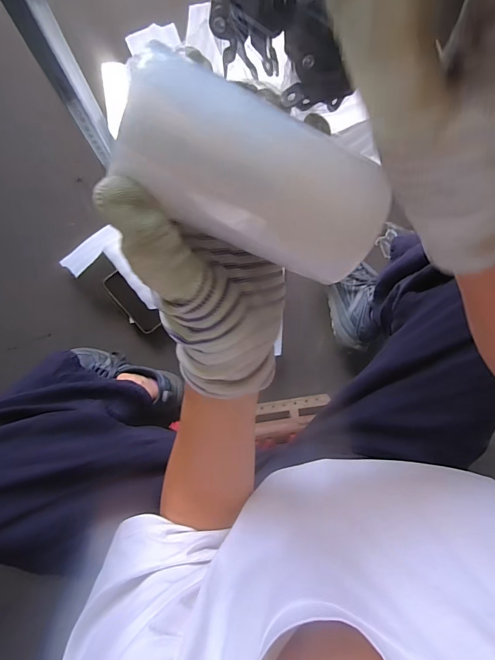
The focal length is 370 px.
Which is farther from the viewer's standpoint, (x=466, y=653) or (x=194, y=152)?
(x=466, y=653)

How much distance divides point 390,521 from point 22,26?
23.94 inches

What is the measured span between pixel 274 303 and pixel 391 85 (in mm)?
109

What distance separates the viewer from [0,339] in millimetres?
1481

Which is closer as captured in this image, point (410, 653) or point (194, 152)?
point (194, 152)

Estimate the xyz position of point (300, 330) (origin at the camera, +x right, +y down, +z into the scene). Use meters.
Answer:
(0.115, 0.001, 0.802)

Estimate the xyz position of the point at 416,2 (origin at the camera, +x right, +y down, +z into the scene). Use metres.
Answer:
(0.042, -0.081, 0.092)

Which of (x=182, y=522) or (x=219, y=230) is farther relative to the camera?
(x=182, y=522)

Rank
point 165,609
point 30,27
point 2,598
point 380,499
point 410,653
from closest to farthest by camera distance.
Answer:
point 410,653, point 165,609, point 380,499, point 30,27, point 2,598

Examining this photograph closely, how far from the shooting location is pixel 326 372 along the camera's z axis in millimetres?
817

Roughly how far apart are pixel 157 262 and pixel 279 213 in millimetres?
53

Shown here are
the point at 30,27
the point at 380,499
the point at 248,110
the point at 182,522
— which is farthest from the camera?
the point at 30,27

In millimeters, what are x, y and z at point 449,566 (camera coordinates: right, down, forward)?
(102, 119, 186)

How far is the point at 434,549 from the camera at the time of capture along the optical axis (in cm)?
19.8

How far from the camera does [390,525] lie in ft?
0.743

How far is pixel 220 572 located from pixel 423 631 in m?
0.115

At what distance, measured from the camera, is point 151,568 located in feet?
0.810

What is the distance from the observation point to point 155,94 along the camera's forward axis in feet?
0.372

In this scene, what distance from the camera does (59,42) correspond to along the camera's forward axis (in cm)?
46.6

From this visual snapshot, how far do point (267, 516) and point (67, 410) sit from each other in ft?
0.966

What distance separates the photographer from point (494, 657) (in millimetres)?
149

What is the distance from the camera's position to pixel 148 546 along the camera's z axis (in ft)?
0.854

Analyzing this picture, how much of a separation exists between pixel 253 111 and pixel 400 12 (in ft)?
0.168
